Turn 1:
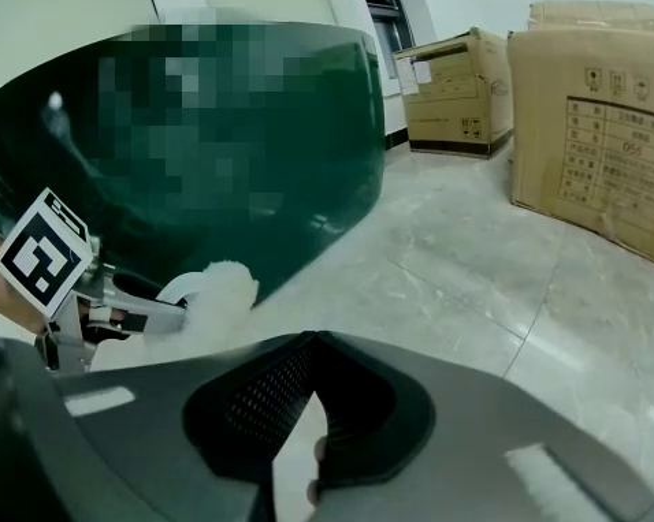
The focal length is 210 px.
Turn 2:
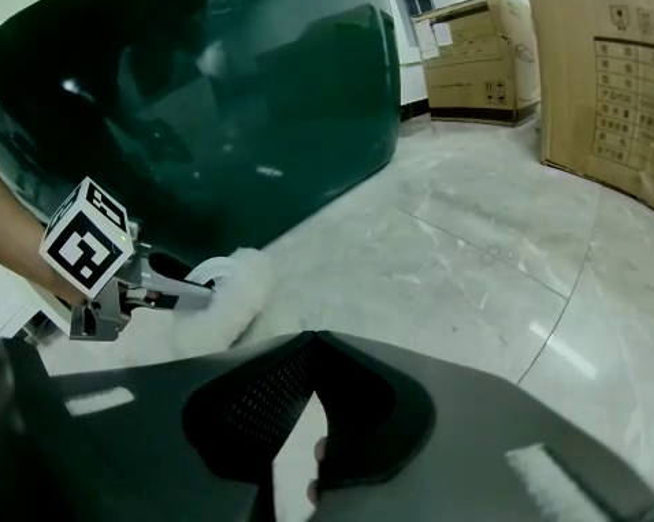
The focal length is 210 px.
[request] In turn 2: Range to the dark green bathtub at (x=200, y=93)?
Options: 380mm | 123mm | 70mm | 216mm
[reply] 216mm
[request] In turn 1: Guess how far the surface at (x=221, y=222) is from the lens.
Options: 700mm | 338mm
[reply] 338mm
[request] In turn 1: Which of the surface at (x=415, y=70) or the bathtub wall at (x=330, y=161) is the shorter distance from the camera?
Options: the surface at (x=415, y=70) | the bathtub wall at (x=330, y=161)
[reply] the bathtub wall at (x=330, y=161)
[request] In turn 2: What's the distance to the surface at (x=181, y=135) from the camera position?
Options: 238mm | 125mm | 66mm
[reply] 238mm
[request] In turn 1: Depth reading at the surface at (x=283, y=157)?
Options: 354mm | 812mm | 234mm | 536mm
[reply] 354mm
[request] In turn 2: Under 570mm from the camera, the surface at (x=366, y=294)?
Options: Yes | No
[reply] Yes
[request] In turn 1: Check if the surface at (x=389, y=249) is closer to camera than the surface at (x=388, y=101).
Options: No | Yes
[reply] Yes
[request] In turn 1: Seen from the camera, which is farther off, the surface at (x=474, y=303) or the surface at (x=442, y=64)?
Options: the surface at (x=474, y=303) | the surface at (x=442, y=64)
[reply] the surface at (x=442, y=64)
